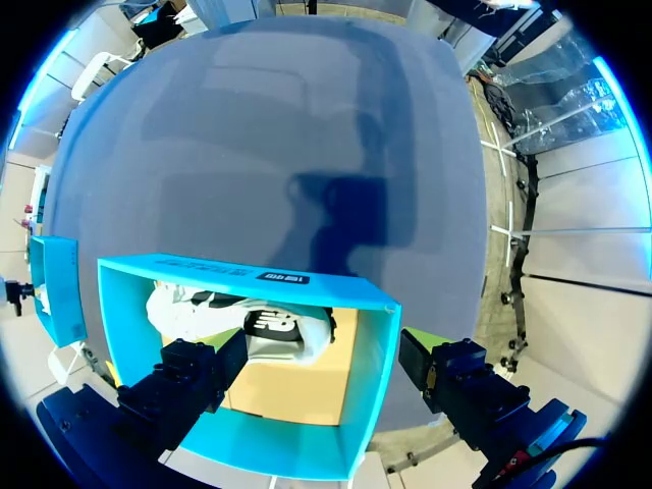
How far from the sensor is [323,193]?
0.31m

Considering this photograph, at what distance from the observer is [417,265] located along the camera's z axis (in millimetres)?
314

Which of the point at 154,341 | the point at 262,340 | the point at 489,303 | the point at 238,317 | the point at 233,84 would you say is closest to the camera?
the point at 238,317

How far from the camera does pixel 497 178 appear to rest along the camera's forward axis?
1.10m

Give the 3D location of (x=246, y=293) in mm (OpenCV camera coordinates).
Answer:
(-66, 38, 171)

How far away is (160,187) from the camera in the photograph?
0.993 ft

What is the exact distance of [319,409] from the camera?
0.31 meters

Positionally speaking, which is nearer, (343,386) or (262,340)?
(262,340)

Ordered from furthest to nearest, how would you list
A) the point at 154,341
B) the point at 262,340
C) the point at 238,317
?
1. the point at 154,341
2. the point at 262,340
3. the point at 238,317

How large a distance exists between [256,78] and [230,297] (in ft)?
1.29

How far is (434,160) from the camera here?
31.4cm

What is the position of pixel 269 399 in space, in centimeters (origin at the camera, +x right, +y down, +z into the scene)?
(-9.7, 26.7, 30.5)

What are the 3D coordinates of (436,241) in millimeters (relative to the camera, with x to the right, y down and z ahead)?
(181, -12, 315)

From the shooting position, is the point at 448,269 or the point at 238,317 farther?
the point at 448,269

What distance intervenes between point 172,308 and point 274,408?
25.0cm

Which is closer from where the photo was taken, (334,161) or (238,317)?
(238,317)

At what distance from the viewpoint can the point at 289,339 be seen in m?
0.26

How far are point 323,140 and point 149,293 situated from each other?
1.299 feet

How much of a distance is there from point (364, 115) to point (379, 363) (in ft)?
1.18

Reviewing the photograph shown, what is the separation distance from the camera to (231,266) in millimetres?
276

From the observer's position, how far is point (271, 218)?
1.011 feet

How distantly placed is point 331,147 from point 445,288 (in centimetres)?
29.6

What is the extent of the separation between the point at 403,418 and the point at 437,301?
25.8 centimetres
